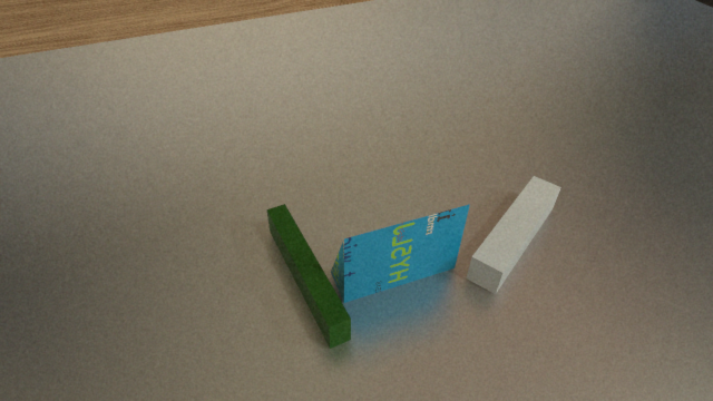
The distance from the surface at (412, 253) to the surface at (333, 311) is 50 mm.
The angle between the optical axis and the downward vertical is 47°.
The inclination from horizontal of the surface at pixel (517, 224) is 0°.
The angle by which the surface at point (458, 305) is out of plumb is 90°.
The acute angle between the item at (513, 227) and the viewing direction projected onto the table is 36°.
